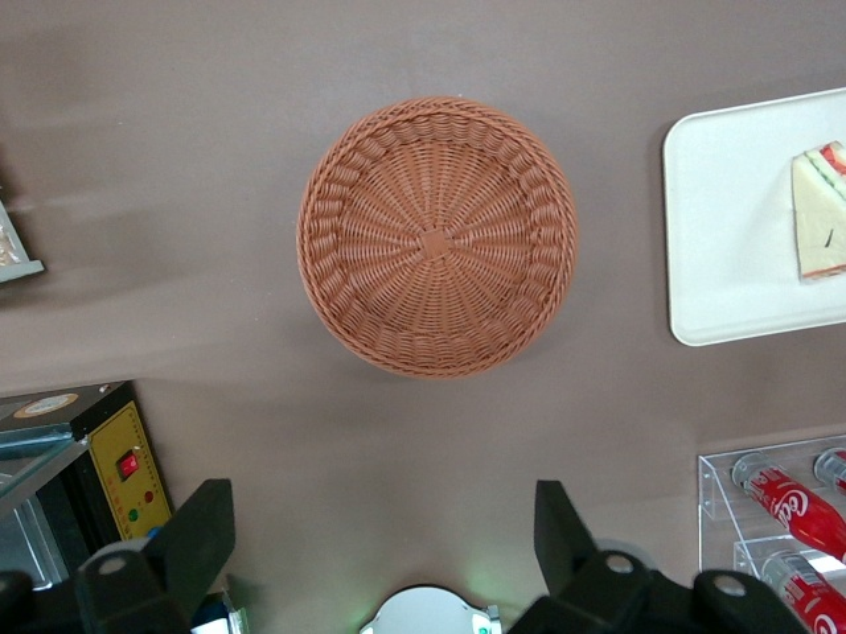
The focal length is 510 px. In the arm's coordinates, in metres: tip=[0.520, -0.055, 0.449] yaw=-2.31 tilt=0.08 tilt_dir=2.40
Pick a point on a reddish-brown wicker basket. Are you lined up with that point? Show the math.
Reddish-brown wicker basket: pixel (439, 235)
Spot straight below the gripper: (413, 277)
Gap right in the image ≈ 0.030 m
Gap up in the image ≈ 0.047 m
Image right, in the arm's axes = (cos(yaw), sin(yaw)) = (cos(-2.31), sin(-2.31)) = (-0.674, -0.739)
Image up, in the arm's axes = (-sin(yaw), cos(yaw)) = (0.739, -0.674)
Move = gap right * image right + gap up * image up = 0.030 * (-0.674, -0.739) + 0.047 * (0.739, -0.674) = (0.015, -0.054) m
Goal = tip + move = (0.520, -0.055) + (0.015, -0.054) = (0.535, -0.109) m
Length of the move = sqrt(0.015^2 + (-0.054)^2) = 0.056 m
Lined up (within 0.02 m)? 0.056 >= 0.02, so no
